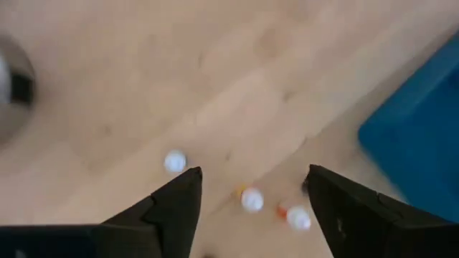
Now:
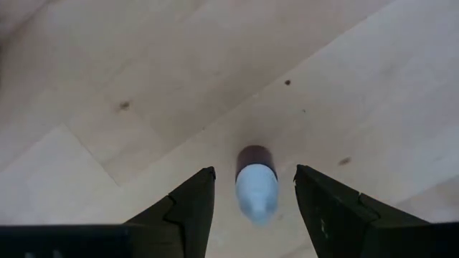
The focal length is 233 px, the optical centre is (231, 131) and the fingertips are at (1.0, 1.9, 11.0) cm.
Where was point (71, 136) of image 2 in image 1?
[68, 149]
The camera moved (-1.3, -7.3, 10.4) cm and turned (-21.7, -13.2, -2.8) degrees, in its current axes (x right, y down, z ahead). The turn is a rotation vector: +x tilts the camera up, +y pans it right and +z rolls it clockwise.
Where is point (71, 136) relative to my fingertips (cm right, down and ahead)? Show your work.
Match in image 1: (68, 149)
Lens distortion: small
With the camera's turn undone = (68, 149) rotated by (21.7, 13.2, 2.8) degrees = (134, 55)
Shift in y = 55 - 136 = -81 px
Pixels from centre = 55 - 131 = -76 px
Depth = (focal length · move down - pixels from centre · move ahead) / shift = (233 · (-7.3) - (-76) · 10.4) / (-81) = (-1700.9 - (-790.4)) / (-81) = -910.5 / (-81) = 11.2 cm
Right of the camera = (x - centre x) · depth / focal length = (71 - 231) · 11.2 / 233 = -7.7 cm
Down from the camera = (y - centre y) · depth / focal length = (136 - 131) · 11.2 / 233 = 0.2 cm
From the fingertips = (right, down, depth) - fingertips = (-7.7, 0.2, 11.2) - (1.0, 1.9, 11.0) = (-8.7, -1.7, 0.2) cm
Between the fingers? no
